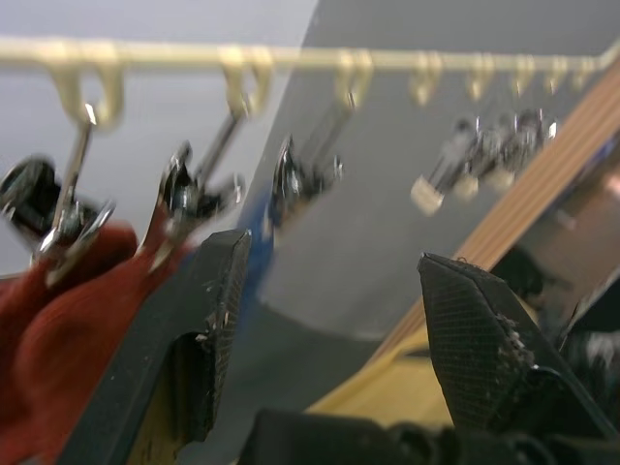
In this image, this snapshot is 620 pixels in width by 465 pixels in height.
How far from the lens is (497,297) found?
0.075 metres

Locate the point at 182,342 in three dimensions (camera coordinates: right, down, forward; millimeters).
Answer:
(-20, 18, 62)

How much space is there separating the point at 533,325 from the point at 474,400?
0.058ft

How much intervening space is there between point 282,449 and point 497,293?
55 mm

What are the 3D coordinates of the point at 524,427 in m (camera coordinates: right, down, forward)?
(0.037, 0.033, 0.065)

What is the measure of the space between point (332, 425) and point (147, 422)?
2.7cm

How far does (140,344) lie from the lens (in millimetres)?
61

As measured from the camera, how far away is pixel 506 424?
6.6 cm

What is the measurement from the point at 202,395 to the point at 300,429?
29 millimetres

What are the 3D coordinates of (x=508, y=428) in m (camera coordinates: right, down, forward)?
(0.035, 0.034, 0.066)

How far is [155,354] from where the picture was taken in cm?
5.9

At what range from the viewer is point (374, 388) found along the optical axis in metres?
0.322

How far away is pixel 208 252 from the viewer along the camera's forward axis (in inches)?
3.22

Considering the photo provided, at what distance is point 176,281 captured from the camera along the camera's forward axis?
0.073 m

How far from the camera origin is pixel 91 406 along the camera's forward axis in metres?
0.056

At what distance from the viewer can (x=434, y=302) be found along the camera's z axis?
0.095 metres

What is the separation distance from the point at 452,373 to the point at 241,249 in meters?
0.053

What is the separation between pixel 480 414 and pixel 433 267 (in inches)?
1.49
